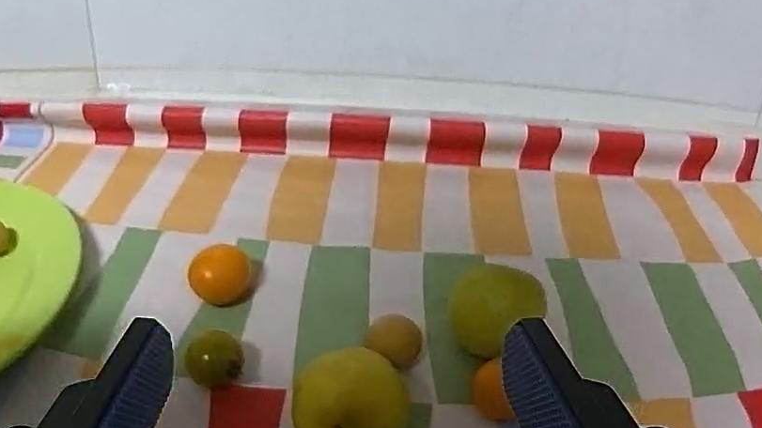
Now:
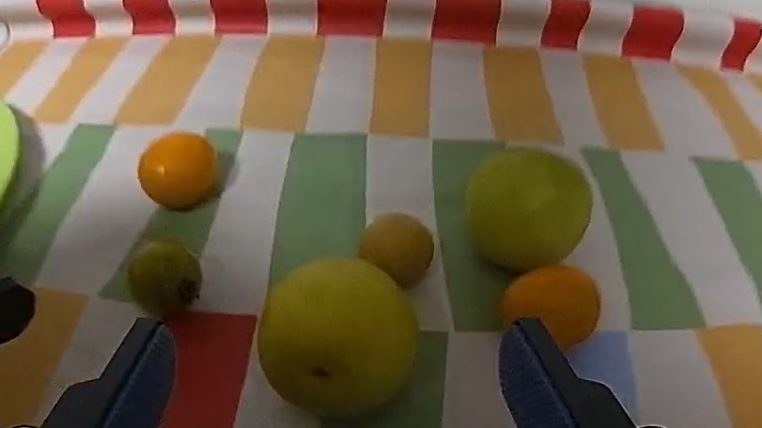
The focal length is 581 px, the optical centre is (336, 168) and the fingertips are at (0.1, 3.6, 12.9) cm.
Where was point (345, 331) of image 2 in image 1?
[356, 396]
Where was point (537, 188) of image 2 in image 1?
[500, 298]
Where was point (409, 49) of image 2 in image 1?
[406, 171]
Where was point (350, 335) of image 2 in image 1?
[359, 399]
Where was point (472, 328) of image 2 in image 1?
[450, 402]
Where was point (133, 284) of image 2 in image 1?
[189, 364]
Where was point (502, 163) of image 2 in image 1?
[475, 278]
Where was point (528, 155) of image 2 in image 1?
[497, 270]
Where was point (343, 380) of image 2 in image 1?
out of view
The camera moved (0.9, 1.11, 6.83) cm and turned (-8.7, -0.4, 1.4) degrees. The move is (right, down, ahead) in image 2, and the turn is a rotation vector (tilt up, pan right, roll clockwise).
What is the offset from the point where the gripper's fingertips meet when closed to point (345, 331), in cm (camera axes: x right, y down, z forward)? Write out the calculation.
Same point in image 1: (356, 396)
Lens distortion: too large to triangulate
Depth by eye ≈ 15.8 cm
Right of the camera ≈ 0.3 cm
Down from the camera ≈ 4.6 cm
Offset = (right, down, depth) - fingertips = (0.3, 4.6, 15.8) - (0.1, 3.6, 12.9) = (0.2, 1.0, 2.9) cm
Between the fingers? no
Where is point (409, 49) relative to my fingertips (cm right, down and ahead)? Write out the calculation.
Same point in image 1: (406, 171)
Lens distortion: too large to triangulate
Depth by eye ≈ 36.7 cm
Right of the camera ≈ 4.7 cm
Down from the camera ≈ -7.7 cm
Offset = (right, down, depth) - fingertips = (4.7, -7.7, 36.7) - (0.1, 3.6, 12.9) = (4.6, -11.3, 23.8) cm
Between the fingers? no
